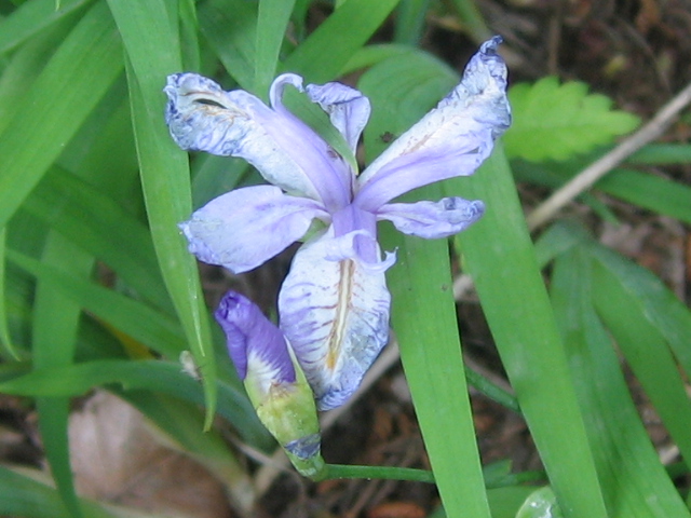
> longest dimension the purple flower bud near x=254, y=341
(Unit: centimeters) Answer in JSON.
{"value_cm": 1.7}
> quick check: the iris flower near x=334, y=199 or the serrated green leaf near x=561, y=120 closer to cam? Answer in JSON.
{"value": "iris flower"}
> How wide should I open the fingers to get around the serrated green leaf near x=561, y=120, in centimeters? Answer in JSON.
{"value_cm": 1.9}
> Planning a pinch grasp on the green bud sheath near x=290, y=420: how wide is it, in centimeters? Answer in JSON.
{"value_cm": 0.8}
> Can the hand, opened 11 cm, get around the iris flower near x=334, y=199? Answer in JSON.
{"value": true}
